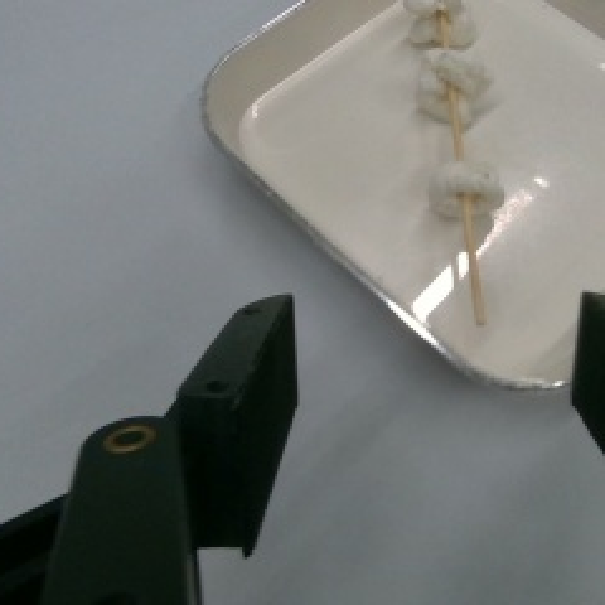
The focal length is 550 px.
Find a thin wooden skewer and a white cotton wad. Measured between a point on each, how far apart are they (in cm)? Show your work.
Thin wooden skewer: pixel (480, 318), depth ≈ 16.2 cm
White cotton wad: pixel (462, 177), depth ≈ 17.4 cm
Difference across the image ≈ 4.5 cm
Depth difference = 17.4 - 16.2 = 1.2 cm
Distance = sqrt(difference across the image^2 + depth difference^2) = sqrt(4.5^2 + 1.2^2) = 4.7 cm
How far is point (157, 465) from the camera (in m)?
0.06
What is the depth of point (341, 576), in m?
0.14
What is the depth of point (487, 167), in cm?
18.0
